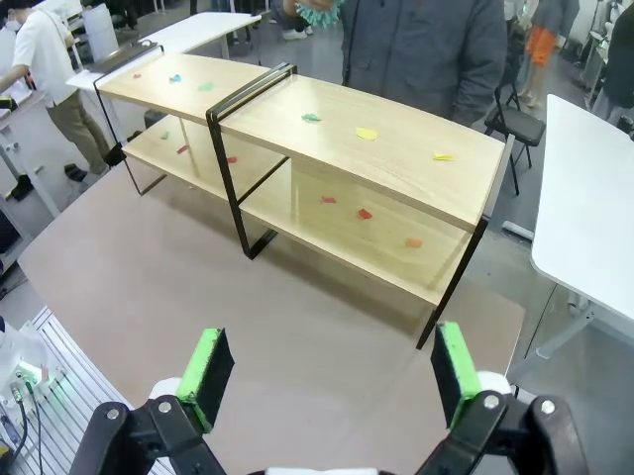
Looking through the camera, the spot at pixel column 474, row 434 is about 7.3 cm away.
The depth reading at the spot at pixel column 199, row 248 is 79.4 cm.
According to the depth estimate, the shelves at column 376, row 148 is 46.1 cm from the camera.
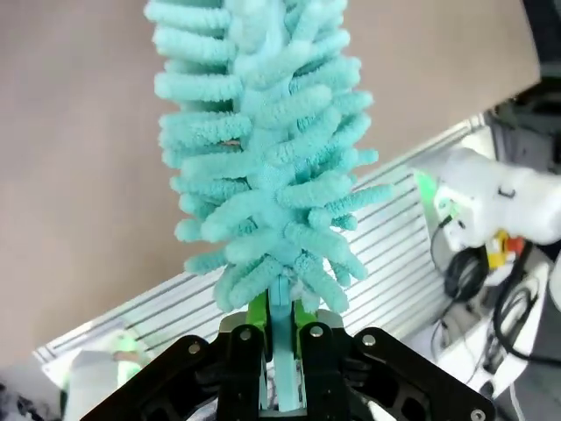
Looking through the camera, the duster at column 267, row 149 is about 10.0 cm away.
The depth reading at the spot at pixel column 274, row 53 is 9.0 cm.
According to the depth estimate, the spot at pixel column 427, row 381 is 8.1 cm from the camera.
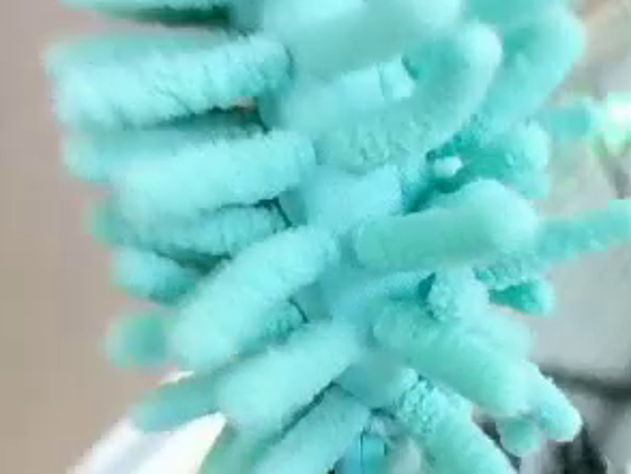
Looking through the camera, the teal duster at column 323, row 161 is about 10.2 cm away.
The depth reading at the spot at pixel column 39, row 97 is 50.8 cm.
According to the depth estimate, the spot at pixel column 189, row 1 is 9.6 cm from the camera.
